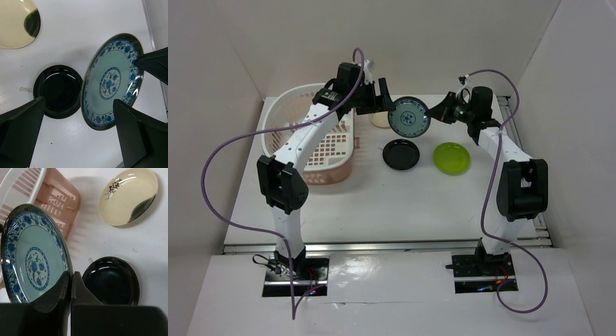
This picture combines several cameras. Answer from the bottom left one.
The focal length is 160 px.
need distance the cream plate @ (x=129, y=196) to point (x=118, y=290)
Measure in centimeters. 22.8 cm
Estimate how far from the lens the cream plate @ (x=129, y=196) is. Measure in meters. 0.395 m
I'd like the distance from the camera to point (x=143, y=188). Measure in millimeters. 374 mm
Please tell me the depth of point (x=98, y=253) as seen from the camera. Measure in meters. 0.411 m
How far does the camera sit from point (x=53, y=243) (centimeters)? 16.2 cm
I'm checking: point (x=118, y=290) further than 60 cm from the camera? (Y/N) N
